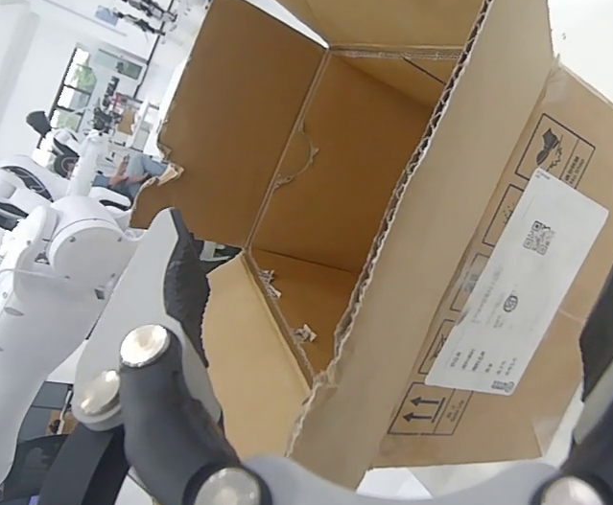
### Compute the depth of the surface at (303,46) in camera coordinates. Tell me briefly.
42.1 centimeters from the camera.

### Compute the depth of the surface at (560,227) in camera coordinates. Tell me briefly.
20.9 centimeters from the camera.

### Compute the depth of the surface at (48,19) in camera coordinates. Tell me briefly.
662.9 centimeters from the camera.

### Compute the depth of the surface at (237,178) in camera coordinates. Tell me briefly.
45.0 centimeters from the camera.

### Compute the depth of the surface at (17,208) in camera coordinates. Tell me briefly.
207.6 centimeters from the camera.

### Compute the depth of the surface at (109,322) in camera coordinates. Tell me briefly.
10.2 centimeters from the camera.

